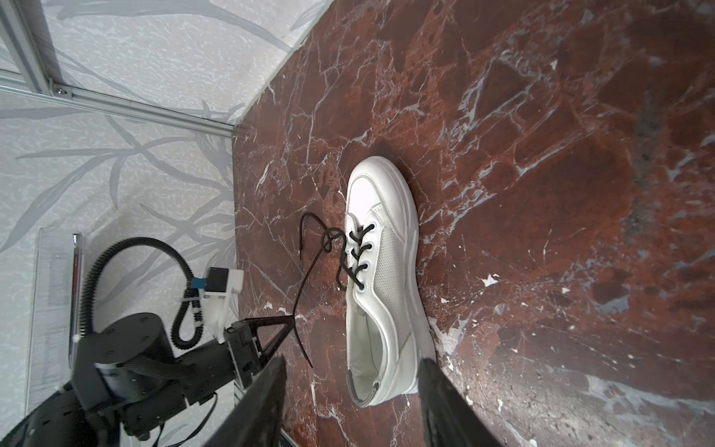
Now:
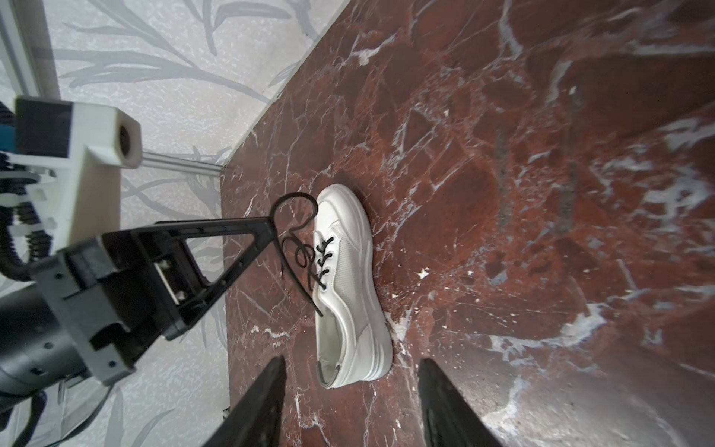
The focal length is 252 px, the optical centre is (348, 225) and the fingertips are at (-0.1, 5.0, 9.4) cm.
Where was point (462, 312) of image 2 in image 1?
[545, 338]
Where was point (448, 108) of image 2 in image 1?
[558, 58]
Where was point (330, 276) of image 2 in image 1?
[369, 274]
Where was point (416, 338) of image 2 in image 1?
[470, 355]
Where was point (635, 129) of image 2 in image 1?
out of view
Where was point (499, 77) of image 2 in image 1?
[665, 7]
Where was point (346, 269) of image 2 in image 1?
[389, 266]
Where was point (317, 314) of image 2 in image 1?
[349, 313]
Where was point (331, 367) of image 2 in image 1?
[366, 381]
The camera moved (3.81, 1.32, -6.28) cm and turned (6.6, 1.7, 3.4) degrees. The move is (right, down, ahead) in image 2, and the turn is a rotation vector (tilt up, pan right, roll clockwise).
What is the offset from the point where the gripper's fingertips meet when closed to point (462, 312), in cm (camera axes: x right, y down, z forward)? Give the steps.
Same point in image 1: (545, 338)
Lens distortion: small
Corrected for the turn = (545, 338) rotated by (-6.6, -1.7, -3.4) degrees = (551, 359)
Disparity in x = 551 - 462 = 89 px
Pixels from centre = 551 - 348 = 203 px
Depth = (focal length · move right - pixels from centre · move ahead) / disparity = (252 · 3.81 - 203 · (-6.28)) / 89 = (960.12 - (-1274.84)) / 89 = 2234.96 / 89 = 25.1 cm
Right of the camera ≈ 11.4 cm
Down from the camera ≈ 8.2 cm
From the fingertips = (right, down, depth) - fingertips = (11.4, 8.2, 25.1) - (-0.1, 5.0, 9.4) = (11.5, 3.2, 15.7) cm
Between the fingers? no
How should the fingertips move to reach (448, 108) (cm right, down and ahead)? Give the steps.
Same point in image 1: (558, 58)
Lens distortion: small
Corrected for the turn = (558, 58) rotated by (-6.6, -1.7, -3.4) degrees = (524, 90)
Disparity in x = 524 - 448 = 76 px
Pixels from centre = 524 - 348 = 176 px
Depth = (focal length · move right - pixels from centre · move ahead) / disparity = (252 · 3.81 - 176 · (-6.28)) / 76 = (960.12 - (-1105.28)) / 76 = 2065.4 / 76 = 27.2 cm
Right of the camera ≈ 10.9 cm
Down from the camera ≈ -11.8 cm
From the fingertips = (right, down, depth) - fingertips = (10.9, -11.8, 27.2) - (-0.1, 5.0, 9.4) = (11.0, -16.8, 17.8) cm
Between the fingers? no
